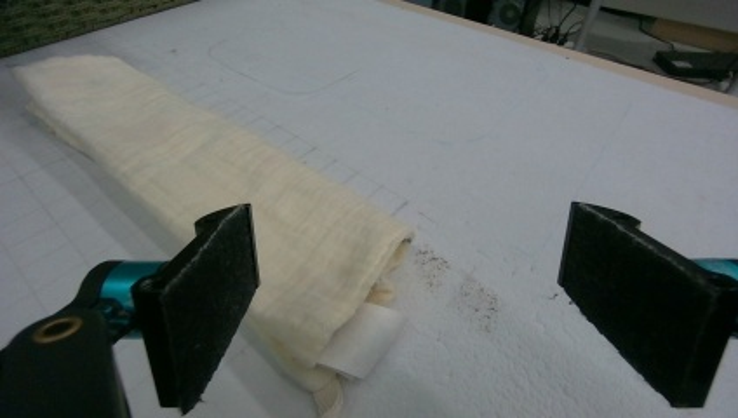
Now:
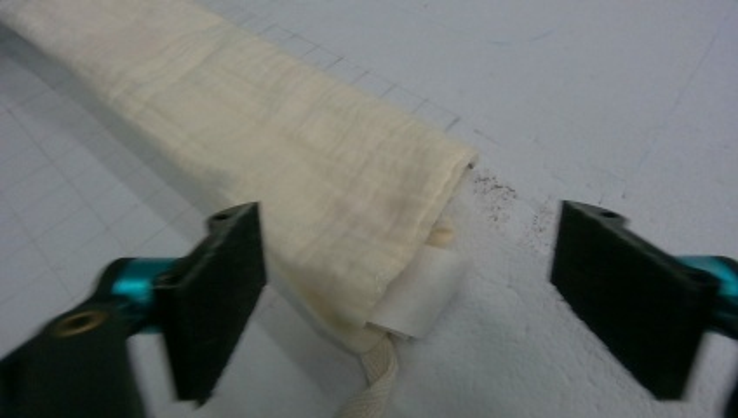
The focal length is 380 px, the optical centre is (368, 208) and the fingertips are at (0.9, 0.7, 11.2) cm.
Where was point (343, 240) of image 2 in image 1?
[302, 298]
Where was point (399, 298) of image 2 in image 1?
[345, 345]
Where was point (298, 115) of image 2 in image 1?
[273, 195]
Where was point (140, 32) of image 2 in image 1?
[152, 123]
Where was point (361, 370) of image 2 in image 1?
[313, 405]
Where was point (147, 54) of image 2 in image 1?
[153, 140]
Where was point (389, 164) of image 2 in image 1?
[342, 238]
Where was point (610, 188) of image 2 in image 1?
[521, 263]
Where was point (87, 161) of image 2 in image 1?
[89, 224]
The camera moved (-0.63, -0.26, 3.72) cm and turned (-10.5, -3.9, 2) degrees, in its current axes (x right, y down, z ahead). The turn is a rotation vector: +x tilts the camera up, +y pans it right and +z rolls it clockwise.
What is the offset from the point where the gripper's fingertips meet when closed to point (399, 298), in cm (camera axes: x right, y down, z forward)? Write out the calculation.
Same point in image 1: (345, 345)
Lens distortion: small
Corrected for the turn = (345, 345) rotated by (10.5, 3.9, -2) degrees = (375, 270)
Disparity in y = 270 - 298 = -28 px
Pixels from centre = 270 - 208 = 62 px
Depth = (focal length × move down - pixels from centre × move ahead) / disparity = (380 × (-0.26) - 62 × 3.72) / (-28) = (-98.8 - 230.64) / (-28) = -329.44 / (-28) = 11.8 cm
Right of the camera = (x - centre x) × depth / focal length = (399 - 368) × 11.8 / 380 = 1.0 cm
Down from the camera = (y - centre y) × depth / focal length = (298 - 208) × 11.8 / 380 = 2.8 cm
Offset = (right, down, depth) - fingertips = (1.0, 2.8, 11.8) - (0.9, 0.7, 11.2) = (0.1, 2.1, 0.6) cm
If I closed now, would that point be between the fingertips? no
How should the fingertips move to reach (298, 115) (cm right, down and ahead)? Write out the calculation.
Same point in image 1: (273, 195)
Lens distortion: small
Corrected for the turn = (273, 195) rotated by (10.5, 3.9, -2) degrees = (297, 128)
Disparity in y = 128 - 115 = 13 px
Pixels from centre = 128 - 208 = -80 px
Depth = (focal length × move down - pixels from centre × move ahead) / disparity = (380 × (-0.26) - (-80) × 3.72) / 13 = (-98.8 - (-297.6)) / 13 = 198.8 / 13 = 15.3 cm
Right of the camera = (x - centre x) × depth / focal length = (298 - 368) × 15.3 / 380 = -2.8 cm
Down from the camera = (y - centre y) × depth / focal length = (115 - 208) × 15.3 / 380 = -3.7 cm
Offset = (right, down, depth) - fingertips = (-2.8, -3.7, 15.3) - (0.9, 0.7, 11.2) = (-3.7, -4.4, 4.1) cm
If I closed now, would that point be between the fingertips? no
